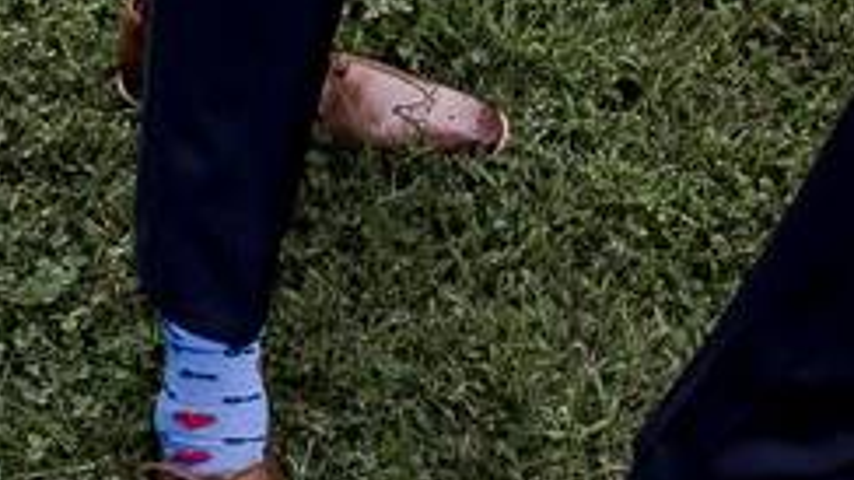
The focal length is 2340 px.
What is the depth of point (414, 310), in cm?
216.6
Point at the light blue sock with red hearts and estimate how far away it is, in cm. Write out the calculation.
Pixel: (211, 404)
Edge pixels: (197, 334), (225, 474)
Size in pixels = sqrt((225 - 197)^2 + (474 - 334)^2) = 143 px
Real size ≈ 11.8 cm
Distance from the camera = focal length * real size / size in pixels = 2340 * 11.8 / 143 = 193.1 cm
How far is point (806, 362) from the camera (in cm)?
154.1
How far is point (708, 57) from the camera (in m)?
2.350
